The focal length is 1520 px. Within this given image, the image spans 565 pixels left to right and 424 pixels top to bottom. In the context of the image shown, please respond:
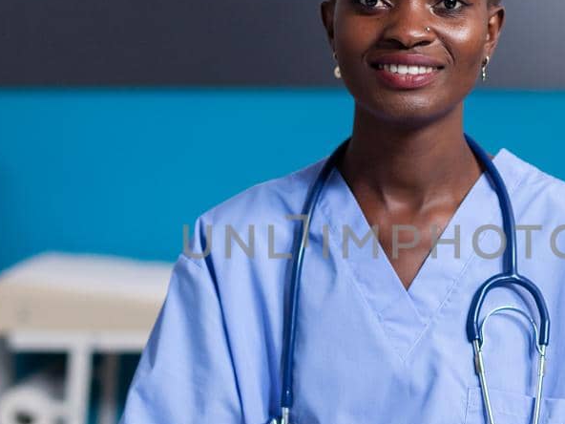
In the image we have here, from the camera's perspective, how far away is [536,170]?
1.46 meters

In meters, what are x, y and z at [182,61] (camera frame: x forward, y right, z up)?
(3.51, -0.23, 0.34)

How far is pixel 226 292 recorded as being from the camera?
1386 mm

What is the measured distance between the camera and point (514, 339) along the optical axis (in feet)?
4.45

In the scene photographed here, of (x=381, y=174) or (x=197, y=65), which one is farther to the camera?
(x=197, y=65)

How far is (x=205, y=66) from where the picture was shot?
350 centimetres

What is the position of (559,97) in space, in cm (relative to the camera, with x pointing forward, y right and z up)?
(346, 64, 26)

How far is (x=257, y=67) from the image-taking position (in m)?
3.49

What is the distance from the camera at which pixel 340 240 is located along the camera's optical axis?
55.7 inches

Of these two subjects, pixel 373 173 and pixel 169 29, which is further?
pixel 169 29

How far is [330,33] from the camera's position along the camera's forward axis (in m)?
1.41

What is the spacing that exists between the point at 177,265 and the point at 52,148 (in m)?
2.19

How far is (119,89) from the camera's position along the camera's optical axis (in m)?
3.54

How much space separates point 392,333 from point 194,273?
188mm

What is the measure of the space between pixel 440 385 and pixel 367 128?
249mm

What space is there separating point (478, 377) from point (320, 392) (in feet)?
0.47

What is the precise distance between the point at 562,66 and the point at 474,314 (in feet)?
7.19

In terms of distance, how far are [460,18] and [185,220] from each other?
7.27 ft

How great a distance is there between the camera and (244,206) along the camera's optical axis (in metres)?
1.43

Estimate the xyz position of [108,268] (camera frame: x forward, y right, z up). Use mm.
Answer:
(3342, -378, -124)

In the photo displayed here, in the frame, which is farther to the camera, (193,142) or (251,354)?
(193,142)
